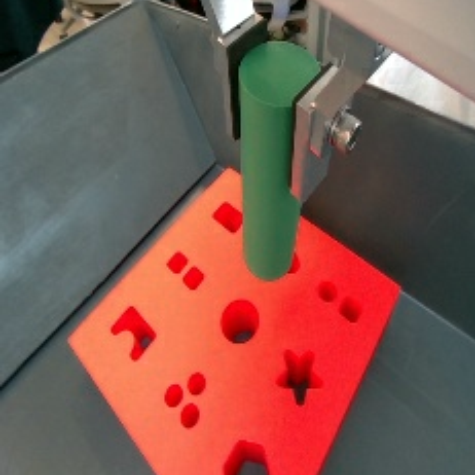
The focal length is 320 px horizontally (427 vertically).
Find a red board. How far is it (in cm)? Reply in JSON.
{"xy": [210, 369], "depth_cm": 27.7}
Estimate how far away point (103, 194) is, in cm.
40.0
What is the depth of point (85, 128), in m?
0.401
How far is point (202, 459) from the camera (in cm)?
24.2
